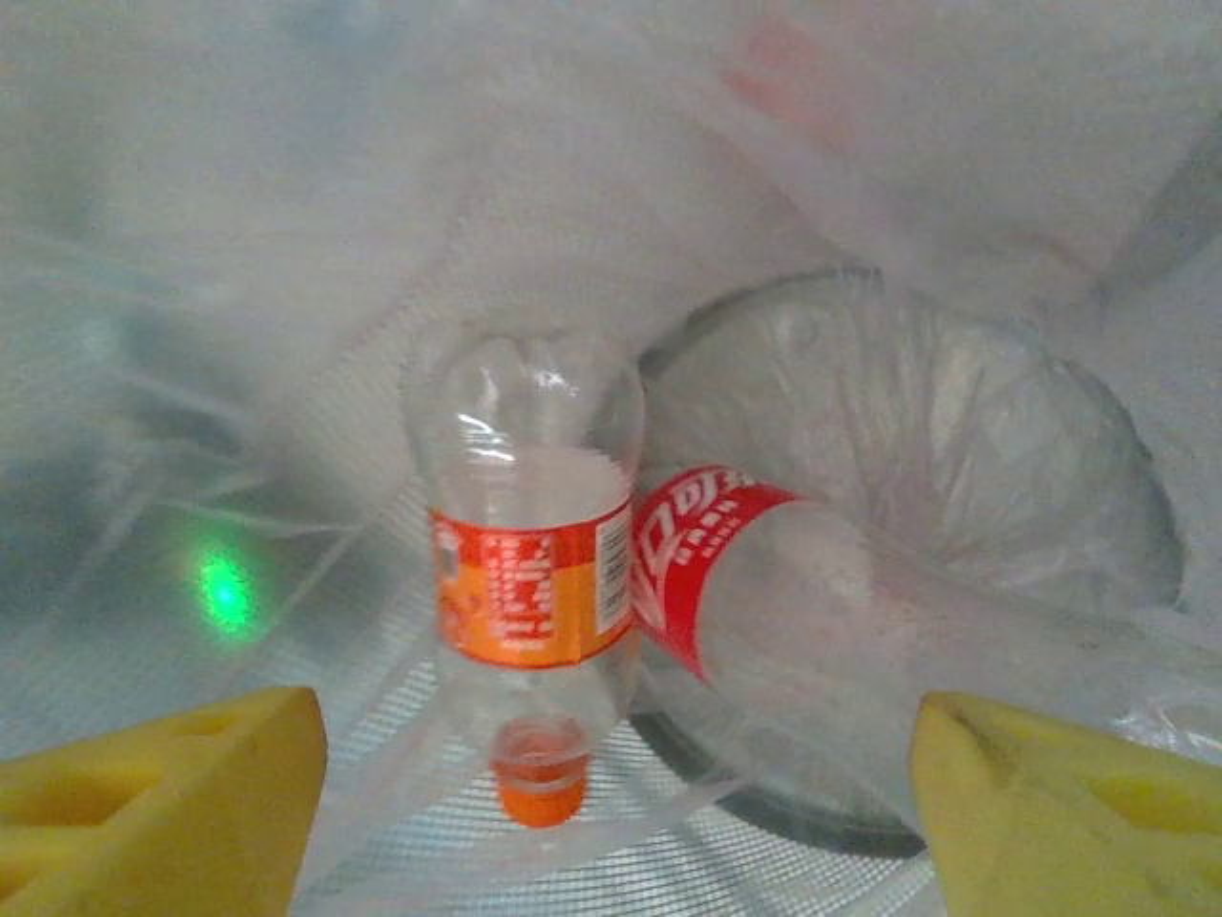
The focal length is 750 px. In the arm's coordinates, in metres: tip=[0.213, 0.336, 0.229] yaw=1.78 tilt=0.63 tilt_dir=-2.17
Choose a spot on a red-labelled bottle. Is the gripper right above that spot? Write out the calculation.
Red-labelled bottle: pixel (802, 595)
Spot straight below the gripper: (808, 580)
Gap right in the picture ≈ -0.001 m
Gap up in the picture ≈ -0.004 m
Picture right, in the arm's axes = (cos(yaw), sin(yaw)) = (cos(1.78), sin(1.78)) = (-0.208, 0.978)
Picture up, in the arm's axes = (-sin(yaw), cos(yaw)) = (-0.978, -0.208)
Move = gap right × picture right + gap up × picture up = -0.001 × (-0.208, 0.978) + (-0.004) × (-0.978, -0.208) = (0.004, 0.000) m
New position = tip + move = (0.213, 0.336) + (0.004, 0.000) = (0.217, 0.336) m
Length of the move = √(0.004² + 0.000²) = 0.004 m
Lined up (within 0.02 m)? 0.004 < 0.02, so yes
